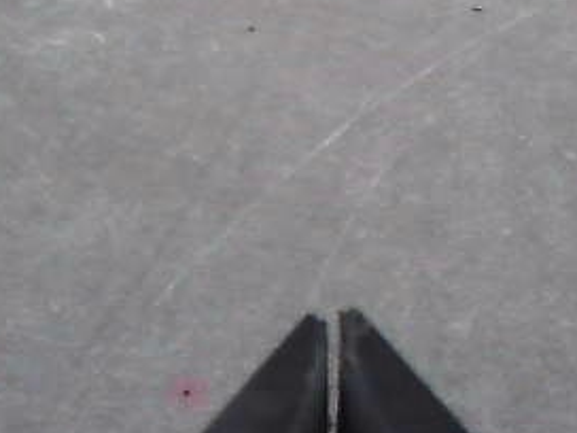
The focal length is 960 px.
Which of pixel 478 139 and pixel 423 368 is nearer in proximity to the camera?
pixel 423 368

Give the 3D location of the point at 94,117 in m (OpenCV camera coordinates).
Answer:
(-0.069, -0.035, 0.342)

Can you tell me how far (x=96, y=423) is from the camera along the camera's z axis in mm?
247

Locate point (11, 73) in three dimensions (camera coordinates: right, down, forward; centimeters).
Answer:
(-10.2, -5.3, 35.6)

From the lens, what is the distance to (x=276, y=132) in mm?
350

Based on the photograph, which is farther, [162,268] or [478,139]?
[478,139]

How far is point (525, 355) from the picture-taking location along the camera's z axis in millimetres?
282

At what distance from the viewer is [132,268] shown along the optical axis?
0.946 ft

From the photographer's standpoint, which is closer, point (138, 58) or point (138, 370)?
point (138, 370)

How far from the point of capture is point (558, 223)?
330 millimetres

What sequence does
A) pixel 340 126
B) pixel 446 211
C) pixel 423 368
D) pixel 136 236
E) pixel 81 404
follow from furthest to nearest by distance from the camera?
pixel 340 126, pixel 446 211, pixel 136 236, pixel 423 368, pixel 81 404

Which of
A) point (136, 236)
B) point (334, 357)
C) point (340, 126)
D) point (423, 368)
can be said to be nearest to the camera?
point (334, 357)

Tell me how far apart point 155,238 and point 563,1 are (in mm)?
268

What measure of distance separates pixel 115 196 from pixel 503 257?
0.417ft

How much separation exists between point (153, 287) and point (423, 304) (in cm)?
8.0

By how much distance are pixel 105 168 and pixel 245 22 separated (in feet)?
0.383

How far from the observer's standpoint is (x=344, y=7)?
0.429 metres

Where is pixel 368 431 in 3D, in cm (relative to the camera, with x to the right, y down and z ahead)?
(0.8, 2.0, 9.4)

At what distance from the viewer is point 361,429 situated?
0.096 metres

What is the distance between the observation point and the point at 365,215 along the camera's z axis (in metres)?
0.320

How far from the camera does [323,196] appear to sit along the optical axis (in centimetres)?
32.5

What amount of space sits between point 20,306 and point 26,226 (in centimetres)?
3.3
